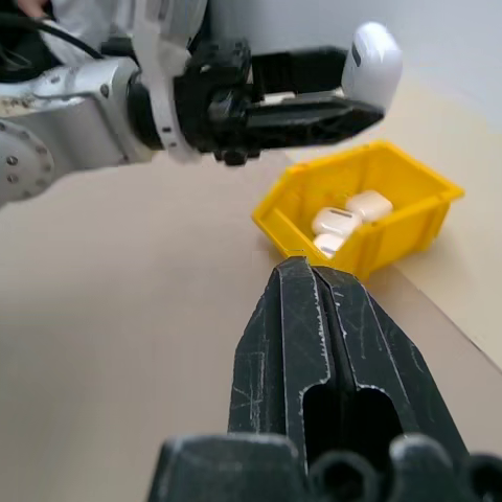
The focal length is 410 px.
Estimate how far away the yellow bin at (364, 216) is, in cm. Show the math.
Actual span ≈ 14.7 cm
Edges: (289, 168), (417, 250)
Span in the image = √((417 − 289)² + (250 − 168)²) = 152 px
Distance = focal length × actual span ÷ span in the image = 410 × 14.7 ÷ 152 = 39.7 cm
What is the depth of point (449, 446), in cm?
5.8
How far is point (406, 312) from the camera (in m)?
0.365
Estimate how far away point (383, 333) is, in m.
0.067
